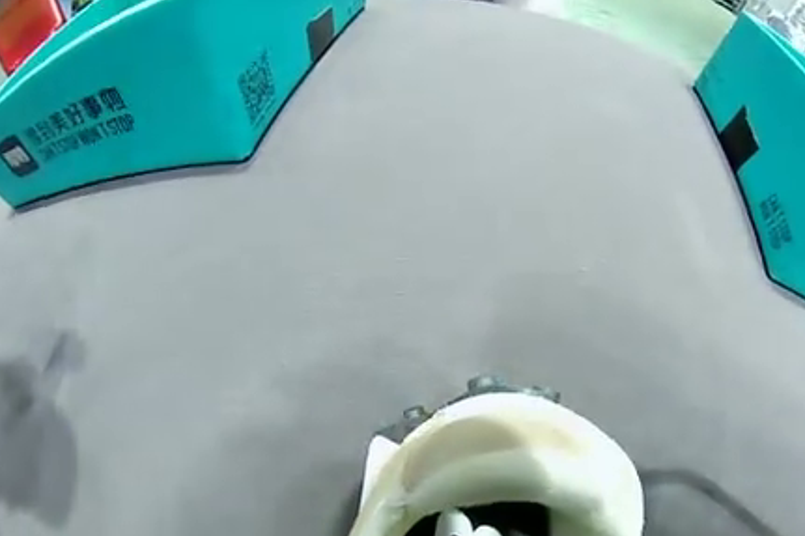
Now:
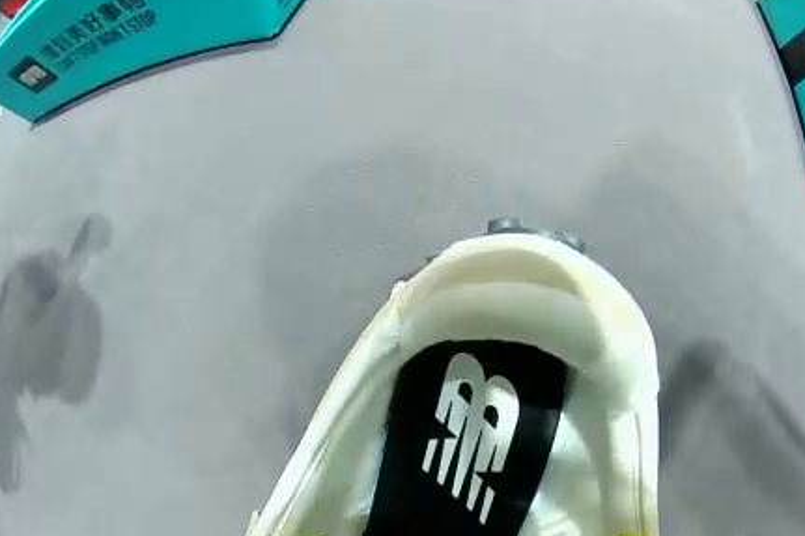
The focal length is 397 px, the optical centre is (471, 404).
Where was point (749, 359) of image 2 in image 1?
[721, 458]
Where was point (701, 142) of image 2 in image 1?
[658, 250]
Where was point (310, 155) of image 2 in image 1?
[282, 282]
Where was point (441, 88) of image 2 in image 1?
[409, 214]
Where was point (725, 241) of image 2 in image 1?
[688, 347]
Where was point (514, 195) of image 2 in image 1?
[483, 325]
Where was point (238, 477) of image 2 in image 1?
out of view
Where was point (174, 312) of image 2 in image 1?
[145, 434]
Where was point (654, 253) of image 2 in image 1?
[621, 370]
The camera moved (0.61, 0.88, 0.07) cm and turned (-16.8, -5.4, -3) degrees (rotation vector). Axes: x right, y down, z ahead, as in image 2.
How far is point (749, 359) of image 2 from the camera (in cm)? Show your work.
In image 1: (721, 458)
Lens distortion: too large to triangulate
Depth: about 18.8 cm
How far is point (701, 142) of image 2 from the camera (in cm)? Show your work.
In image 1: (658, 250)
Lens distortion: too large to triangulate
Depth: about 17.5 cm
